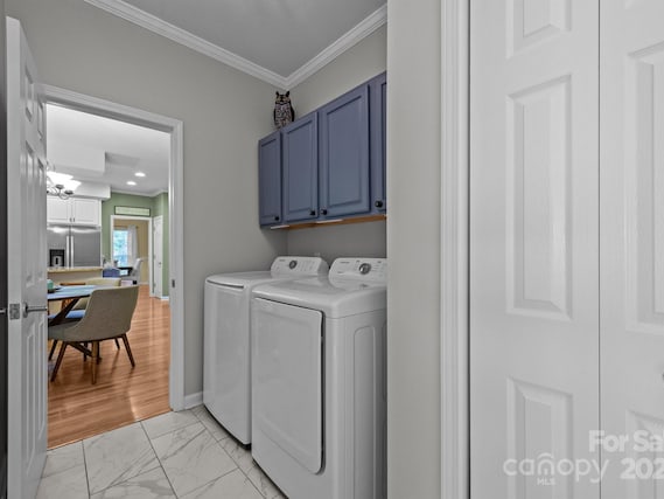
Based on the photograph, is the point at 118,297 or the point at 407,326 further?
the point at 118,297

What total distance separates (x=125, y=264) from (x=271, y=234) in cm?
919

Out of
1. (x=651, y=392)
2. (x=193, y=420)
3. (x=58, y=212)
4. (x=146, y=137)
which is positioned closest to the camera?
(x=651, y=392)

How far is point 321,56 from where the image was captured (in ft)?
8.34

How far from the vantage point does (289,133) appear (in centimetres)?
243

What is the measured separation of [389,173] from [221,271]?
185 centimetres

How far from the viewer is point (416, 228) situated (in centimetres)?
105

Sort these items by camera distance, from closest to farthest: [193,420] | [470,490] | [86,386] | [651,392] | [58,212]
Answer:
[651,392]
[470,490]
[193,420]
[86,386]
[58,212]

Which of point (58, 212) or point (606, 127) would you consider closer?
point (606, 127)

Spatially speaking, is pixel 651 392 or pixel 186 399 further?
pixel 186 399

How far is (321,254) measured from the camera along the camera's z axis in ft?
8.76

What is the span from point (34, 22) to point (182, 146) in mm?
950

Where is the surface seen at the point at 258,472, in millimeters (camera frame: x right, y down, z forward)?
(-388, 1178, 1668)

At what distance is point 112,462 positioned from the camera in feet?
5.72

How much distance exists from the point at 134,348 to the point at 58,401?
1.31 meters

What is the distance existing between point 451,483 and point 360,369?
1.59 ft

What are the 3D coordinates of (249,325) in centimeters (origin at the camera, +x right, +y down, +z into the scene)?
(-46, 42, 176)

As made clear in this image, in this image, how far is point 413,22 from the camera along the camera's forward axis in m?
1.04

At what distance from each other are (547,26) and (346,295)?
3.48 ft

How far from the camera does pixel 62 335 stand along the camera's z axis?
2721mm

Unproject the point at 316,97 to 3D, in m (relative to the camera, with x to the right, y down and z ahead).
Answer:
(-0.13, -1.29, 2.67)

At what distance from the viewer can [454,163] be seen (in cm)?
93

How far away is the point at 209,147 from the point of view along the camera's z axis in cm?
249
